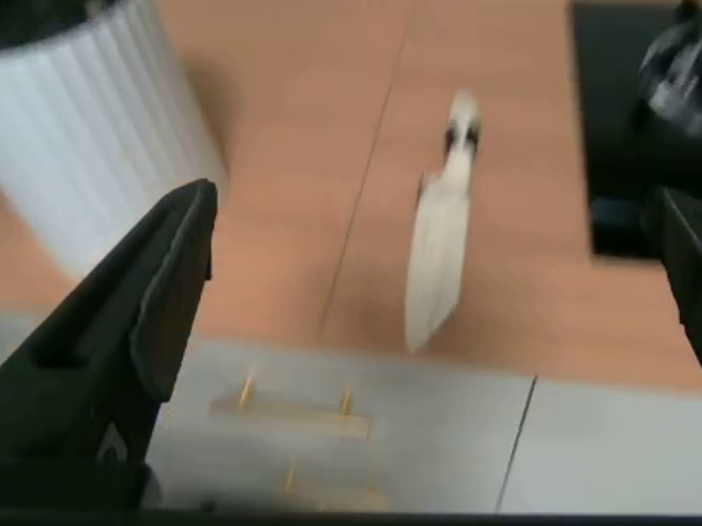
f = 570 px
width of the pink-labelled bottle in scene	Not found.
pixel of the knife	(436,250)
